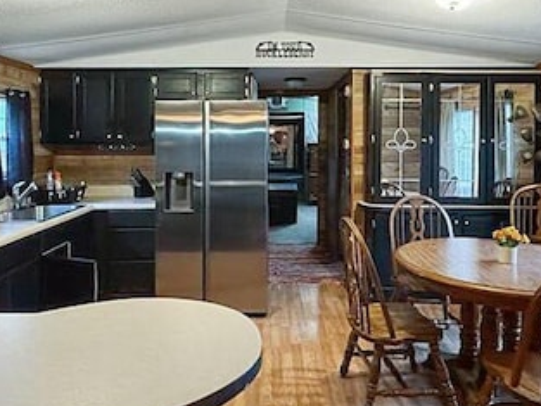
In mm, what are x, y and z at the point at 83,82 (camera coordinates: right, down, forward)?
(-1625, -1057, 5489)

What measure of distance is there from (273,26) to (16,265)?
9.18 ft

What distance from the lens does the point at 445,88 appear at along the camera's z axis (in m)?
5.39

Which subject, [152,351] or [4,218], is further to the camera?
[4,218]

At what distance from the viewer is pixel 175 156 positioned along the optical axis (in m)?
4.89

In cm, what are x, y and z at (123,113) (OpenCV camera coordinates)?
(-128, -79, 549)

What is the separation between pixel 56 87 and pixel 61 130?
38cm

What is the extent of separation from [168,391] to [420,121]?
187 inches

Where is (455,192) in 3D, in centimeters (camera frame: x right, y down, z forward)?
(157, -9, 540)

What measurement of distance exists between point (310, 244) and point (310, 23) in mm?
4077

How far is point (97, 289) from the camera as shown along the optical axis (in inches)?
188

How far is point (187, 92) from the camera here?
550cm

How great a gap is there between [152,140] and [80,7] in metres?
1.85

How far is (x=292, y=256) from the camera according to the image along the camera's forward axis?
24.9ft

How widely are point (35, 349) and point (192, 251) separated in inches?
148

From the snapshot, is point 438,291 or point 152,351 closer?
point 152,351

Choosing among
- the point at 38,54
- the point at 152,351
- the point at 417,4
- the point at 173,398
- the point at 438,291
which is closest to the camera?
the point at 173,398

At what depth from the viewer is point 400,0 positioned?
12.8ft

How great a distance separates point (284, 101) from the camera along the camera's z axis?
12091 mm

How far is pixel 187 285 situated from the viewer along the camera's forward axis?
503 cm

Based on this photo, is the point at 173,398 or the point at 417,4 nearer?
the point at 173,398

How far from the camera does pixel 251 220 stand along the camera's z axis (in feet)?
16.2

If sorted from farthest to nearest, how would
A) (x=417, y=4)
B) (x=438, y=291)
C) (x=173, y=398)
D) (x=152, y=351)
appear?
(x=417, y=4) > (x=438, y=291) > (x=152, y=351) > (x=173, y=398)
